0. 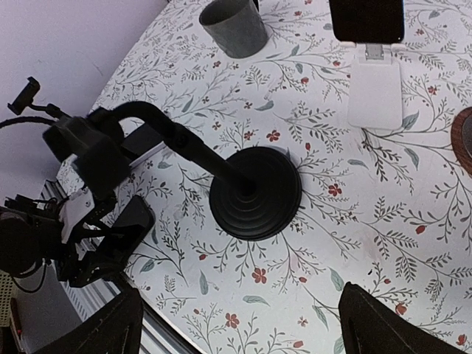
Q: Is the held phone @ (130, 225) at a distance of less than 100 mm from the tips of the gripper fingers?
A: no
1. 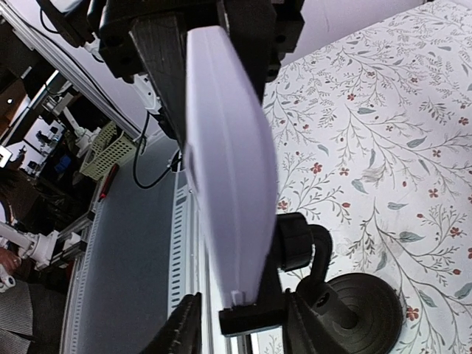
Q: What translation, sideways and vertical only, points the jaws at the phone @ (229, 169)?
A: 3 mm to the left and 72 mm up.
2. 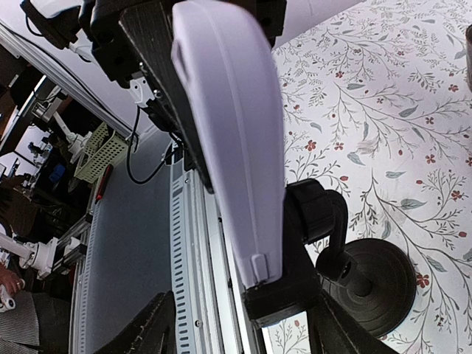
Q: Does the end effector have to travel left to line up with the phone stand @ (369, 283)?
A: no
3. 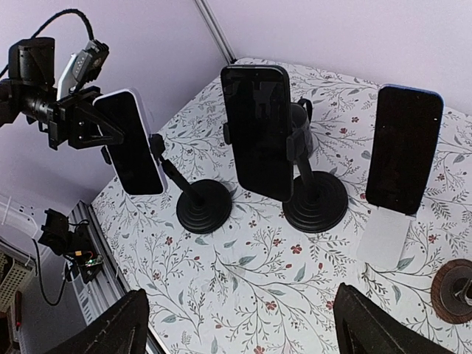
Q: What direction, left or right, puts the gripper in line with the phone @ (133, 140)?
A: Going by the photo, left.
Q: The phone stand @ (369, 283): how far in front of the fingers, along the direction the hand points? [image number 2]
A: Close to 86 mm.
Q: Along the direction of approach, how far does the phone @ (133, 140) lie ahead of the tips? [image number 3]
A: Roughly 227 mm.
